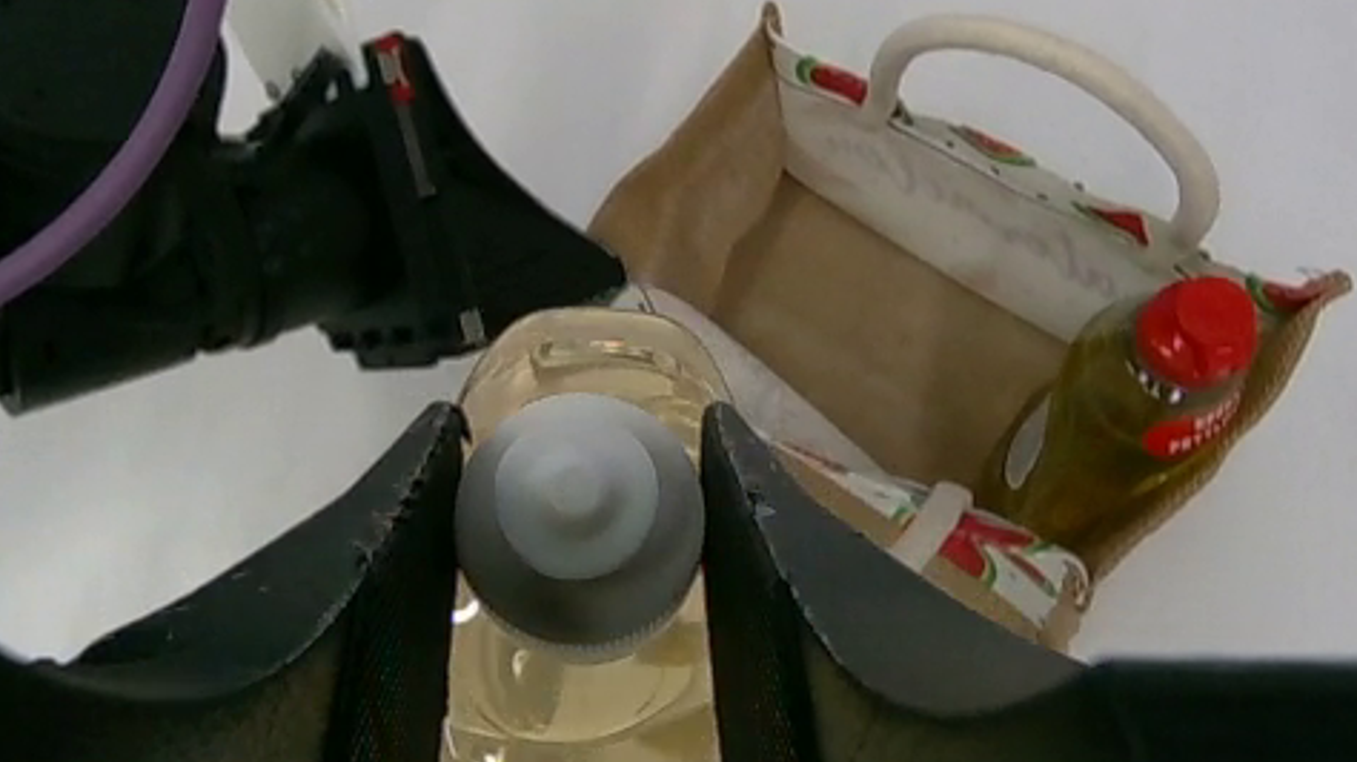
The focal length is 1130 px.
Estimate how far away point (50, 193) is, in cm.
23.7
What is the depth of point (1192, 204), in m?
0.318
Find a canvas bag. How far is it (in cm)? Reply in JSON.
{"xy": [906, 267], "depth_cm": 52.6}
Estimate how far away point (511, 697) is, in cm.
15.4
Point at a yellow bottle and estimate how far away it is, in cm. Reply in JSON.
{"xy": [1140, 405], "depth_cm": 33.4}
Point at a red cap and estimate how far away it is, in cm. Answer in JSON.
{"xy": [1198, 328], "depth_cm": 30.7}
